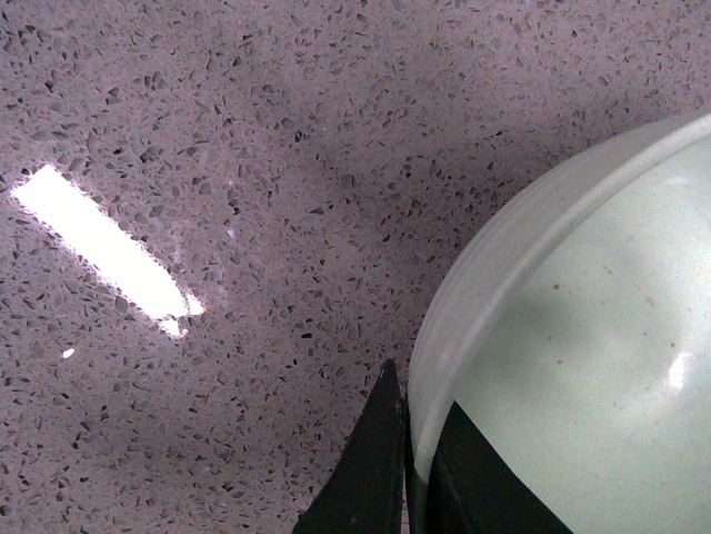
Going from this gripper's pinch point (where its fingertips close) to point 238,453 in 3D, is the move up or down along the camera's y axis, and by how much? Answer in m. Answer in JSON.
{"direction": "down", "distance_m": 0.027}

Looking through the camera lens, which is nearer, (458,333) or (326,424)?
(458,333)

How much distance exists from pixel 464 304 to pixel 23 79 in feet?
0.364

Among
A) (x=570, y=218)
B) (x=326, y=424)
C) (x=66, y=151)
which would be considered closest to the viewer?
(x=570, y=218)

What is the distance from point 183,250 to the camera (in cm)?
11.3

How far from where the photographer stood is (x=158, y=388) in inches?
4.54

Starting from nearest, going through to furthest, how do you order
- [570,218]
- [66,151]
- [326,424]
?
1. [570,218]
2. [66,151]
3. [326,424]

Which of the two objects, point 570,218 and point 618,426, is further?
point 618,426

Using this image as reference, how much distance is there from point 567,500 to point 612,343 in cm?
4.8

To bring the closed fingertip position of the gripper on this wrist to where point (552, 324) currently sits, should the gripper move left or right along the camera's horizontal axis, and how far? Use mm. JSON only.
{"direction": "right", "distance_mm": 49}

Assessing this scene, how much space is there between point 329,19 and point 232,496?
13.2 centimetres

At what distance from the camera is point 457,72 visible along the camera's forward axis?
123mm

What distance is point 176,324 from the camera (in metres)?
0.115

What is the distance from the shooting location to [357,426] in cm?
7.6

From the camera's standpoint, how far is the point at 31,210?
0.105m

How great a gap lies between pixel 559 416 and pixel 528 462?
1.7 centimetres

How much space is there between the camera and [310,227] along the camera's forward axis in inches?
4.70

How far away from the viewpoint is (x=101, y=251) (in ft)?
0.357

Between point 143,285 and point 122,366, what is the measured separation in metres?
0.022

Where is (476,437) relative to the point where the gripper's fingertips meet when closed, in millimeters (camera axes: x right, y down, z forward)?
(12, 5, -27)

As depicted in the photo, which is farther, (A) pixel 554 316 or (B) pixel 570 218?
(A) pixel 554 316

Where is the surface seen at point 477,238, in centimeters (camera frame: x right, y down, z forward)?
(2.6, -0.7, 9.5)

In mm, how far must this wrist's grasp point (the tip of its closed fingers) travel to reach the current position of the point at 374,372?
28

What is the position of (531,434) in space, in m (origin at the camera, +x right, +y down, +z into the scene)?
(0.051, 0.047, 0.129)

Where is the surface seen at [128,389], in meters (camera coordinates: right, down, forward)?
(-0.059, 0.030, 0.114)

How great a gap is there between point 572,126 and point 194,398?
0.134m

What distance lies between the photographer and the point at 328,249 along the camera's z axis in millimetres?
121
